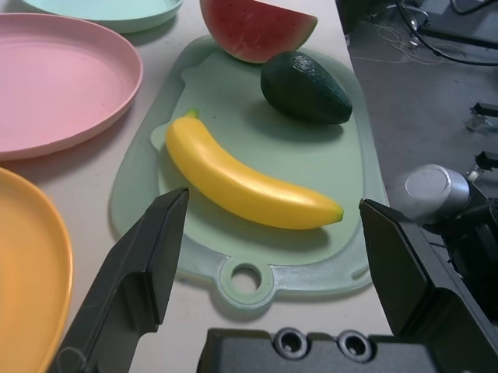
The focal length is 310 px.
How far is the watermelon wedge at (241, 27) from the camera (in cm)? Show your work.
Physical size ≈ 10.9 cm
Edges: (204, 18), (301, 44)
Apparent size = √((301 - 204)² + (44 - 18)²) = 100 px
Depth = focal length × physical size / apparent size = 310 × 10.9 / 100 = 33.8 cm
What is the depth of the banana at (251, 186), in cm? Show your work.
Physical size ≈ 13.2 cm
Edges: (167, 131), (314, 228)
Apparent size = √((314 - 167)² + (228 - 131)²) = 176 px
Depth = focal length × physical size / apparent size = 310 × 13.2 / 176 = 23.2 cm
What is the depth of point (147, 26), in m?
0.365
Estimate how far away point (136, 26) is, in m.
0.355
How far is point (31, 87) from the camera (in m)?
0.279
